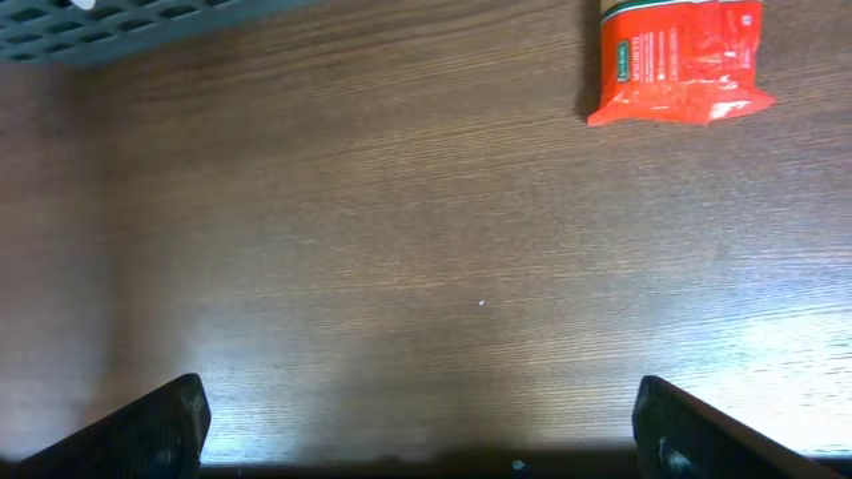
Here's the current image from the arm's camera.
gripper-frame in-plane TCP move to the orange snack pack ... right by 14.8 cm, up by 7.1 cm
remaining stroke from the fingertips to the orange snack pack ... 19.8 cm
